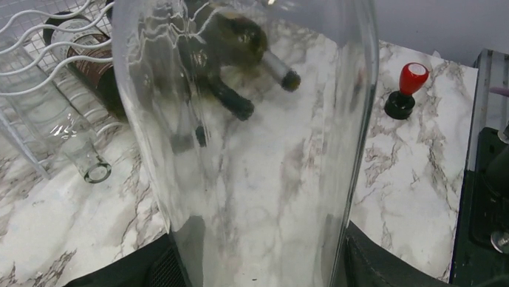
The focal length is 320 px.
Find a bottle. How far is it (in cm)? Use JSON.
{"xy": [94, 73], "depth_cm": 38.4}
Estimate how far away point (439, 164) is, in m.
0.43
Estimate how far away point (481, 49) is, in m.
0.58
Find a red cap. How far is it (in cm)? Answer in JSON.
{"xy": [414, 74], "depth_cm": 42.0}
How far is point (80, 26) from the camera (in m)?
0.42
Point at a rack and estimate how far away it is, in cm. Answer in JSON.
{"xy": [1, 18], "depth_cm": 49.4}
